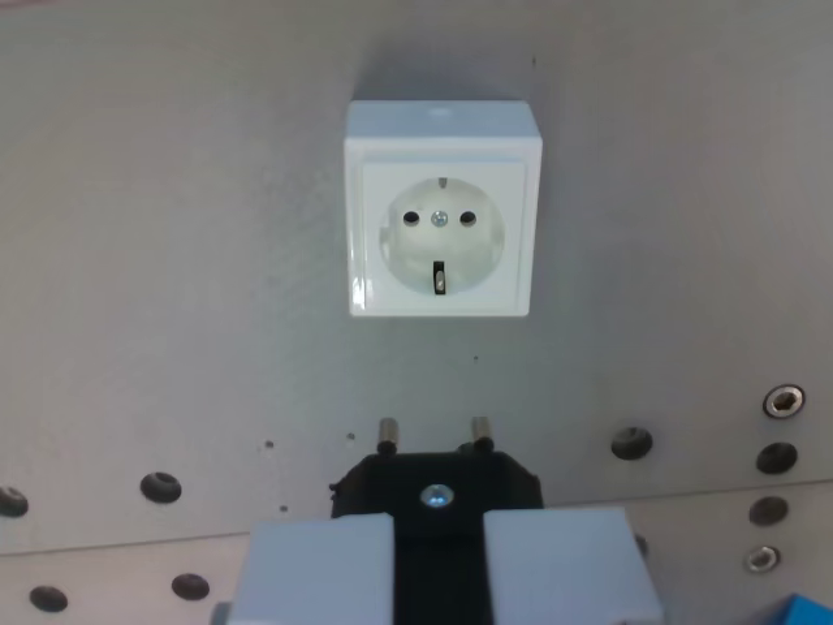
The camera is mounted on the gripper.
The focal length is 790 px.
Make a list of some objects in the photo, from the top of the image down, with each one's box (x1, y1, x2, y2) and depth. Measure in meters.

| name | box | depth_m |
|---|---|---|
| white power socket | [345, 102, 541, 316] | 0.257 |
| metal screw | [431, 211, 448, 228] | 0.264 |
| metal screw | [763, 384, 804, 419] | 0.341 |
| metal screw | [744, 546, 781, 574] | 0.382 |

